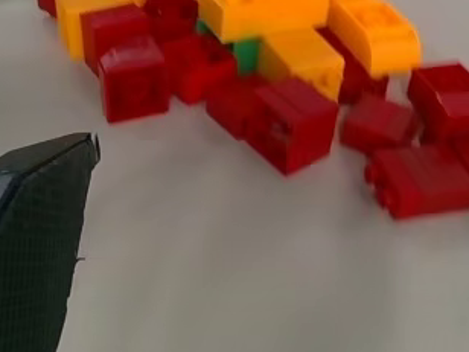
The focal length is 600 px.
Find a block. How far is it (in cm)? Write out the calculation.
Position in the image: (416, 180)
Opposite edges: (373, 187), (468, 173)
Size in the image = √((468 − 373)² + (187 − 173)²) = 96 px
Real size ≈ 4.3 cm
Depth = focal length × real size ÷ size in the image = 600 × 4.3 ÷ 96 = 26.9 cm
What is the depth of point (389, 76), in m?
0.324
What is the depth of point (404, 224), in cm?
25.6
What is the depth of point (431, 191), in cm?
25.5
